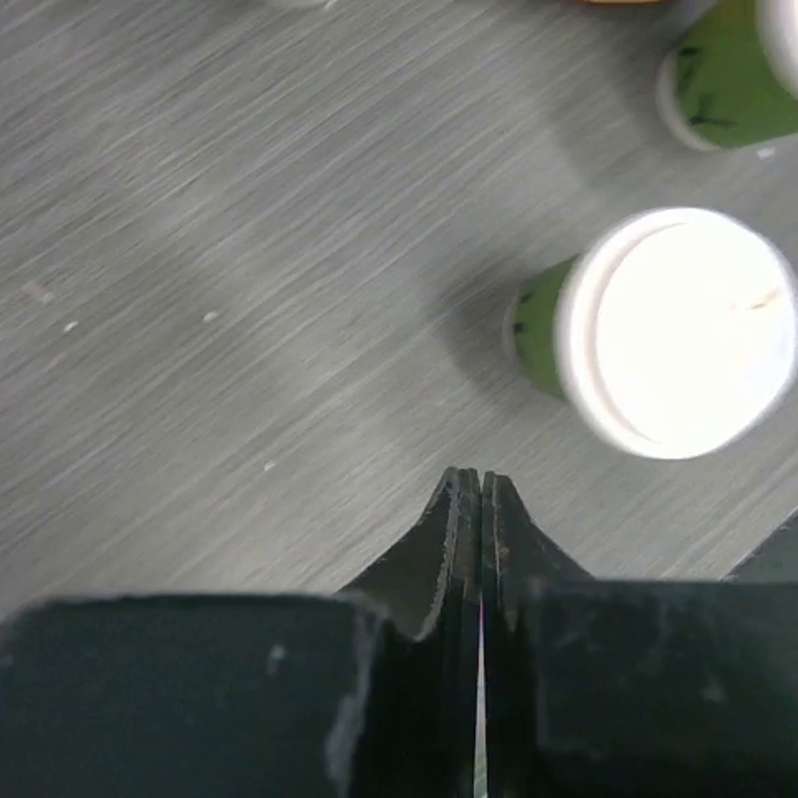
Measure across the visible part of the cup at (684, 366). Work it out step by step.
Actual span ≈ 8.7 cm
Opposite edges: (604, 236), (730, 441)
Span in the image = √((730 - 604)² + (441 - 236)²) = 241 px
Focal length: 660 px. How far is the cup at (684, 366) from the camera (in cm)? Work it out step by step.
Distance = focal length × actual span / span in the image = 660 × 8.7 / 241 = 23.8 cm
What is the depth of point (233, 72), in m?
0.282
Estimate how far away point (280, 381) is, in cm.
30.3
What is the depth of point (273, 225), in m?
0.295
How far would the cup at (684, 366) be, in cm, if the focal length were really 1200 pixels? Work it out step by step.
Distance = focal length × actual span / span in the image = 1200 × 8.7 / 241 = 43.3 cm
